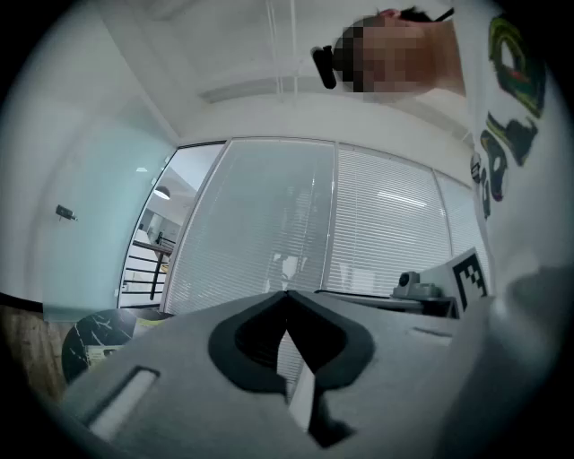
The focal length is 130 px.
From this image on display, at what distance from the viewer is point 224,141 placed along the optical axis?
1.29 metres

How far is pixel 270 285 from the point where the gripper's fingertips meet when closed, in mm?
739

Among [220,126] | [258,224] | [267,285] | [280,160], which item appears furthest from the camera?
[220,126]

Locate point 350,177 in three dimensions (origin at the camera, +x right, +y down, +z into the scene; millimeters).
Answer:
(497, -390, 972)

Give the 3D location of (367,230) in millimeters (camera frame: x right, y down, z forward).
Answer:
(533, 22, 820)

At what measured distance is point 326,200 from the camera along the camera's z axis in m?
0.93

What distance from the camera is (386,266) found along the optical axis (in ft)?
2.39

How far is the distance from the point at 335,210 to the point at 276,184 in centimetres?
48.4

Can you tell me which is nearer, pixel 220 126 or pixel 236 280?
pixel 236 280

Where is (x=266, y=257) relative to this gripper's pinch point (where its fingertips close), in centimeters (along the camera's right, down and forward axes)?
(-13.5, 13.8, 72.6)

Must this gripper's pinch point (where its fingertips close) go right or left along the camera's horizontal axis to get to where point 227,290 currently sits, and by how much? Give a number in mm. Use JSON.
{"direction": "left", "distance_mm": 392}

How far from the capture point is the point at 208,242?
0.91m

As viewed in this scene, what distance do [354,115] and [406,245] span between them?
43.90 inches

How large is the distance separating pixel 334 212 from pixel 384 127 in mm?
945

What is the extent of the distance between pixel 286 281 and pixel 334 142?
129.2cm

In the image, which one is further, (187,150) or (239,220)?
(187,150)

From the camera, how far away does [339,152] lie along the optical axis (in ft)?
3.53

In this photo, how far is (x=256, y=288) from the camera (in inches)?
30.65

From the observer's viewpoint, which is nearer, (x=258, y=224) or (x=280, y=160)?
(x=258, y=224)

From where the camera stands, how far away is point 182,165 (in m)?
1.63

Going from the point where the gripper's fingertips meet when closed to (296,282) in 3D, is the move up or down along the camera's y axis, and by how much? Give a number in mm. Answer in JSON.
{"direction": "down", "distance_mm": 277}

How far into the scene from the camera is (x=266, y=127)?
1.18 m

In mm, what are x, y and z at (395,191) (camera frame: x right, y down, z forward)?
(878, -291, 898)

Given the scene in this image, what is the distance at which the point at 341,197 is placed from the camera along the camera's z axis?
919 millimetres

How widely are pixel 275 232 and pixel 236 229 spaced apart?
286 mm

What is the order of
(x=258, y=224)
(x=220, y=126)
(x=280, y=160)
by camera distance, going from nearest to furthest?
(x=258, y=224)
(x=280, y=160)
(x=220, y=126)

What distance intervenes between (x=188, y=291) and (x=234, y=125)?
5.424ft
